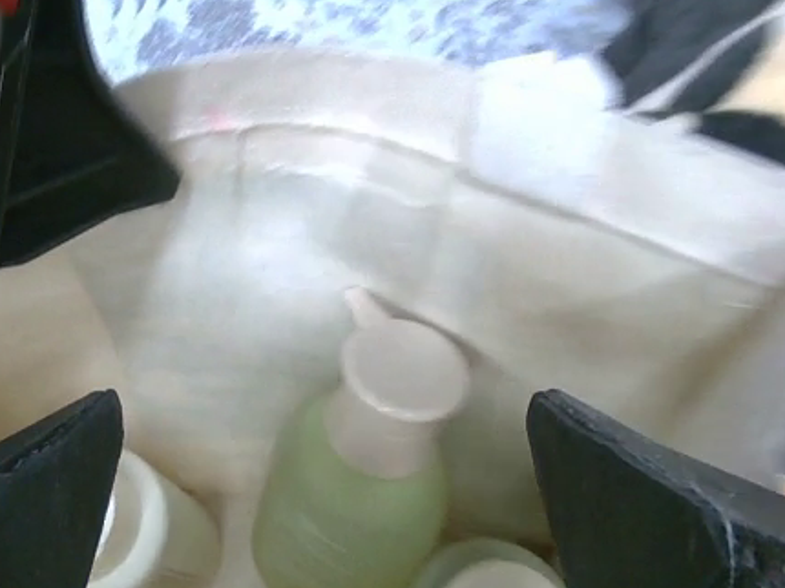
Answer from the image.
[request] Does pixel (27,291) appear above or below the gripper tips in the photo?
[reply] above
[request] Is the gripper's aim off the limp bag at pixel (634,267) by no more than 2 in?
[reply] no
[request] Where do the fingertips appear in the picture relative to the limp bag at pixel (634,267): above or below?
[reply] below
